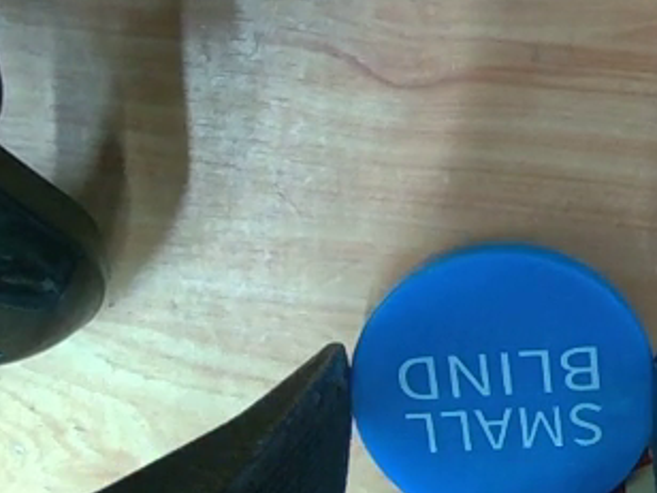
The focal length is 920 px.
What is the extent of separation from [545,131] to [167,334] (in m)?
0.07

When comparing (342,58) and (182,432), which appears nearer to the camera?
(342,58)

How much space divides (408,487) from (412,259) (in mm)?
37

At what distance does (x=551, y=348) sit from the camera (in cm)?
13.9

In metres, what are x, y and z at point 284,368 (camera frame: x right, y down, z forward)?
(-0.007, 0.021, 0.166)

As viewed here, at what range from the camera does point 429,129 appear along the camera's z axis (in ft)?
0.47

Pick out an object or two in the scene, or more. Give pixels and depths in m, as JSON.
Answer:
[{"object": "blue disc", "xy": [504, 355], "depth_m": 0.141}]

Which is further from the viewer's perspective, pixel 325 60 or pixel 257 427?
pixel 325 60

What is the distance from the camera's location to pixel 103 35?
153 mm

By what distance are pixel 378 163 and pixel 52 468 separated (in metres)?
0.09

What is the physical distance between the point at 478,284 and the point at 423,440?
0.03m

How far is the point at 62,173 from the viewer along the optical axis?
0.535 ft

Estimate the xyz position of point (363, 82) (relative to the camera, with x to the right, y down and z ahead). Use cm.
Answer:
(0.6, -2.5, 14.5)

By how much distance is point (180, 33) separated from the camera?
0.491ft

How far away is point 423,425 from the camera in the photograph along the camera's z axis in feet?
0.48

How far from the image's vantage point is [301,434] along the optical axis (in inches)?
4.31

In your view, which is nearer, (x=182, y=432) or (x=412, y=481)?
(x=412, y=481)

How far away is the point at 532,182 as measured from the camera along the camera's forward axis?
144 millimetres
